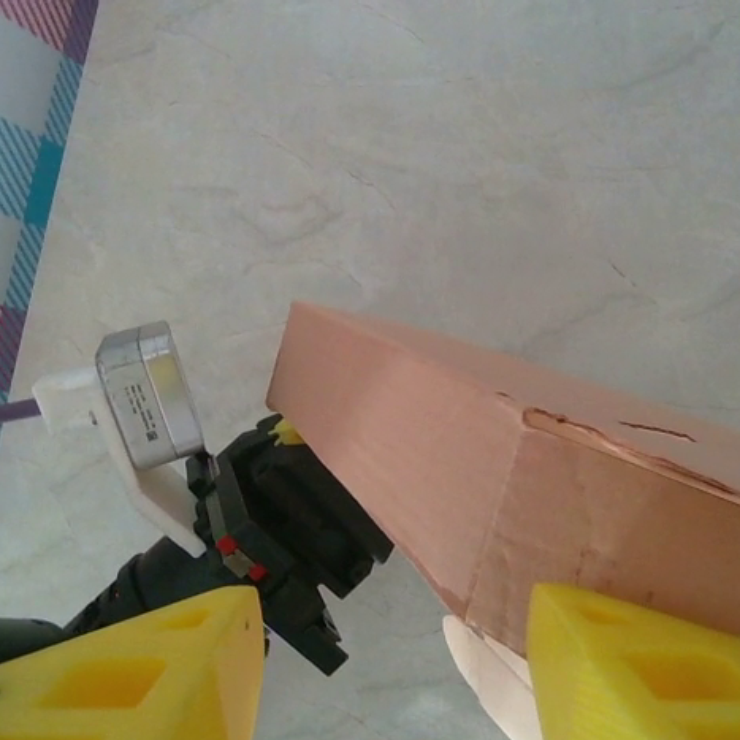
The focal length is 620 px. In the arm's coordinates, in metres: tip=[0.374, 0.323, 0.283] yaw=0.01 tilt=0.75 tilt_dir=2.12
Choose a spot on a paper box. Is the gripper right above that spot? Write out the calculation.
Paper box: pixel (511, 474)
Spot straight below the gripper: (439, 597)
Offset right in the image ~ 0.015 m
Offset up in the image ~ 0.021 m
Image right, in the arm's axes = (cos(yaw), sin(yaw)) = (cos(0.01), sin(0.01)) = (1.000, 0.010)
Image up, in the arm's axes = (-sin(yaw), cos(yaw)) = (-0.010, 1.000)
Move = offset right * image right + offset up * image up = 0.015 * (1.000, 0.010) + 0.021 * (-0.010, 1.000) = (0.015, 0.021) m
New position = tip + move = (0.374, 0.323) + (0.015, 0.021) = (0.389, 0.344) m
Distance to move = sqrt(0.015**2 + 0.021**2) = 0.026 m
Lined up (within 0.02 m)? 0.026 >= 0.02, so no
